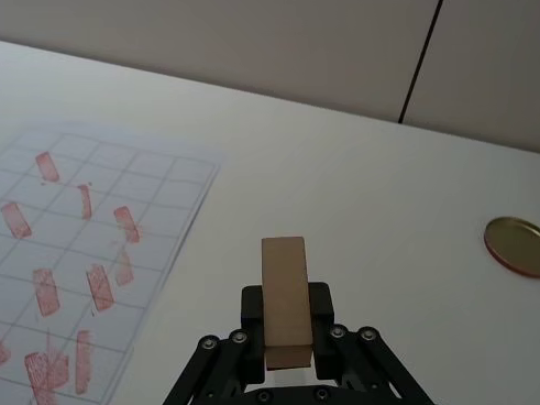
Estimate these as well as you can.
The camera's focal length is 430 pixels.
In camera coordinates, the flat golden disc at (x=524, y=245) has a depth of 36.0 cm.
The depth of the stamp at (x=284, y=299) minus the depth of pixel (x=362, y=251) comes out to -17.8 cm.
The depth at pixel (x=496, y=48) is 41.7 cm.
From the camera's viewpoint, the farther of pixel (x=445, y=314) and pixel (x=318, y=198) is pixel (x=318, y=198).
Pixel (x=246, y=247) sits 34.2 cm from the camera.
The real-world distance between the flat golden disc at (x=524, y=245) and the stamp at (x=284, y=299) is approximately 28.0 cm.
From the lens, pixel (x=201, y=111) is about 45.2 cm away.
